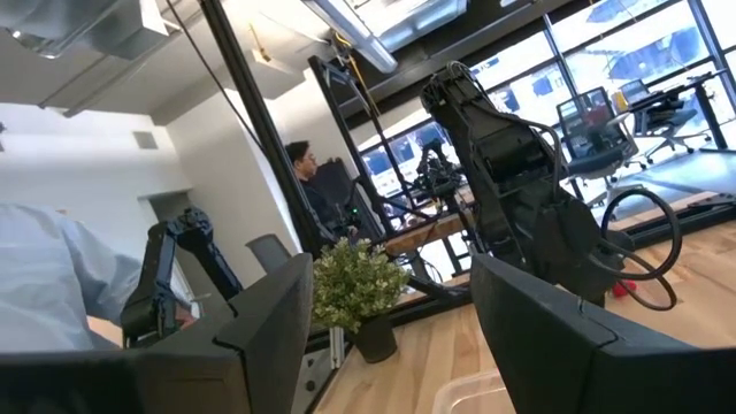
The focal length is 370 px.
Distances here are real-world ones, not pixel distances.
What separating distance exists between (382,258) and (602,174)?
3652 millimetres

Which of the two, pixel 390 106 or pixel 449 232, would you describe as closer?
pixel 449 232

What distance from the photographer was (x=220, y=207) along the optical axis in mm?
4132

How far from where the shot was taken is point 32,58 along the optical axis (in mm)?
2726

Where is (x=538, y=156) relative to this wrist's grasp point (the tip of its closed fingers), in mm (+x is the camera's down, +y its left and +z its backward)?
(-72, -182, -306)

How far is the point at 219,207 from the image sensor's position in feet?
13.555

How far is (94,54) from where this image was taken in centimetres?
292.2

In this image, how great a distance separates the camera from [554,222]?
36.1 centimetres

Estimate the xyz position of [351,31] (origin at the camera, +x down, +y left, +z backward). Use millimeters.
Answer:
(-1441, 117, -3104)

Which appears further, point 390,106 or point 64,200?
point 390,106

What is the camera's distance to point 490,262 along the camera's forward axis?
0.328ft

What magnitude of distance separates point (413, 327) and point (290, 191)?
0.379 metres

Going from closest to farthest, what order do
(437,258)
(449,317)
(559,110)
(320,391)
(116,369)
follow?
(116,369)
(320,391)
(449,317)
(437,258)
(559,110)

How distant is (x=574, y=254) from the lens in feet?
1.215

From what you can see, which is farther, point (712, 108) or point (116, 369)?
point (712, 108)

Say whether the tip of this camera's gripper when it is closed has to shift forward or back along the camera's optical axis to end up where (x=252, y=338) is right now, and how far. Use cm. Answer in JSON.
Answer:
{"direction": "back", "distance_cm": 4.9}

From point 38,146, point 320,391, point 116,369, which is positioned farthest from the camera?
point 38,146

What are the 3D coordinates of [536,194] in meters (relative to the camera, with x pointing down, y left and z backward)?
(-0.010, -0.176, -0.384)

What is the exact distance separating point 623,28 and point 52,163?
564.6cm

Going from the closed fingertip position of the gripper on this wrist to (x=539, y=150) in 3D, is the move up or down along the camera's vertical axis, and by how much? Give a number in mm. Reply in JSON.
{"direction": "up", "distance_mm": 80}

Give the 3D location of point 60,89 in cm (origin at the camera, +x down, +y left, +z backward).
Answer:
(-98.3, 259.0, -314.6)

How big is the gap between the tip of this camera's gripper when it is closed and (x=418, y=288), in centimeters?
67.5

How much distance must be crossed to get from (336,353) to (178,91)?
4.071 metres

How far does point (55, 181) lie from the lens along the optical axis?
3.114 meters

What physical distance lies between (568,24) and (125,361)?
4965 mm

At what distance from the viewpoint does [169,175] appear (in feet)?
13.502
